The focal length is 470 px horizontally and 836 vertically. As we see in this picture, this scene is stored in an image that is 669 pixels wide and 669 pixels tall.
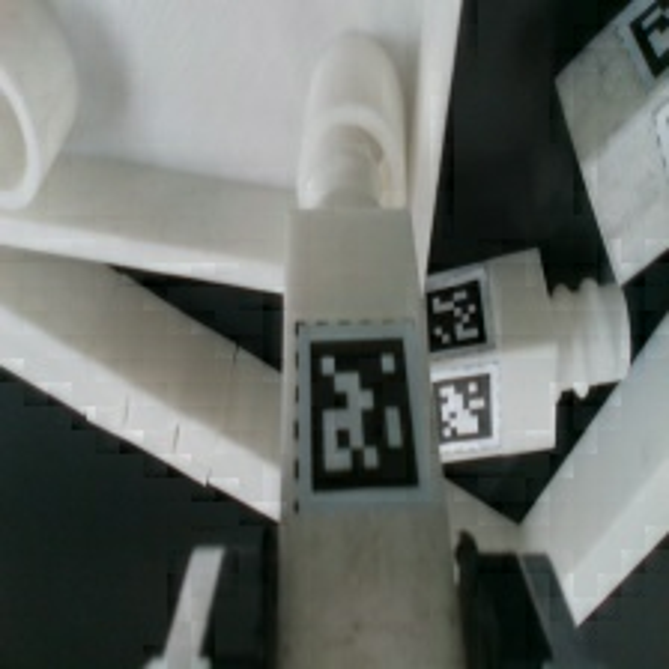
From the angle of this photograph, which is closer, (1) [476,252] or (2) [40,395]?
(1) [476,252]

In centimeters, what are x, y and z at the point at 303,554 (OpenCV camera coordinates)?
(-0.5, 1.9, 7.0)

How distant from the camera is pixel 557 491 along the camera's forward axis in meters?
0.220

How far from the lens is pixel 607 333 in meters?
0.162

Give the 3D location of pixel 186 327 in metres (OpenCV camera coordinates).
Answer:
(-0.066, 0.000, 0.203)

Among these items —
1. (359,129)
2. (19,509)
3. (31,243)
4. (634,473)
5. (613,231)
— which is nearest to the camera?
(359,129)

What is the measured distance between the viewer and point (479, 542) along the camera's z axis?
22.6cm

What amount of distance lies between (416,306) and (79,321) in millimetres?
151

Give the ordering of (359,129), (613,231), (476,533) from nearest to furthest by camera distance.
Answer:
(359,129) < (613,231) < (476,533)

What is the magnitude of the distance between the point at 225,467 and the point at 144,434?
3.3 cm

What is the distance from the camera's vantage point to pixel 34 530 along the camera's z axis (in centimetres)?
28.2

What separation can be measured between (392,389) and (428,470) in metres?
0.010

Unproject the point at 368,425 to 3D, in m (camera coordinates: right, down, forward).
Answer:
(0.005, 0.009, 0.078)

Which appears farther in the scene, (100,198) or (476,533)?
(476,533)

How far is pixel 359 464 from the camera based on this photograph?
0.075 m

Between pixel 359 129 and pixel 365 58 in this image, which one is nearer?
pixel 359 129

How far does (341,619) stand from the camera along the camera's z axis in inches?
2.64

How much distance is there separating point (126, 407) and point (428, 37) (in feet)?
0.455

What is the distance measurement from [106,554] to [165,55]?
7.78 inches

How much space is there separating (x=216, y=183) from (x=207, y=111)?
0.014m

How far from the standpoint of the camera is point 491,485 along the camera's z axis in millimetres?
231

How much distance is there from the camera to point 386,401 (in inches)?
3.12

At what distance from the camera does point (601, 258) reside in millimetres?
177
